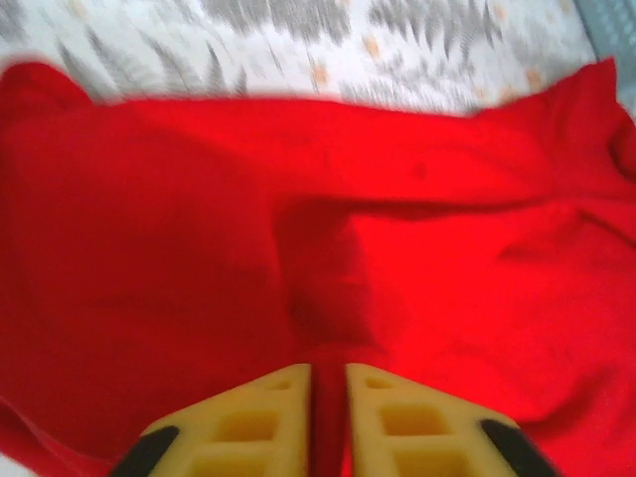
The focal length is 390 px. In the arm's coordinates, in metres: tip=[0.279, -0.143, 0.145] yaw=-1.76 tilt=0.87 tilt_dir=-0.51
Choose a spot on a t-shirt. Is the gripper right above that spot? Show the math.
T-shirt: at (398, 219)
Where the gripper would land: (249, 382)
Error right in the picture ≈ 0.095 m
Error up in the picture ≈ 0.103 m
Picture right, in the arm's axes = (cos(yaw), sin(yaw)) = (cos(-1.76), sin(-1.76)) = (-0.188, -0.982)
Picture up, in the arm's axes = (-sin(yaw), cos(yaw)) = (0.982, -0.188)
Move = error right * picture right + error up * picture up = 0.095 * (-0.188, -0.982) + 0.103 * (0.982, -0.188) = (0.083, -0.113) m
Goal = tip + move = (0.279, -0.143) + (0.083, -0.113) = (0.362, -0.256) m
Length of the move = sqrt(0.083^2 + (-0.113)^2) = 0.140 m
Lined up (within 0.02 m)? 0.140 >= 0.02, so no
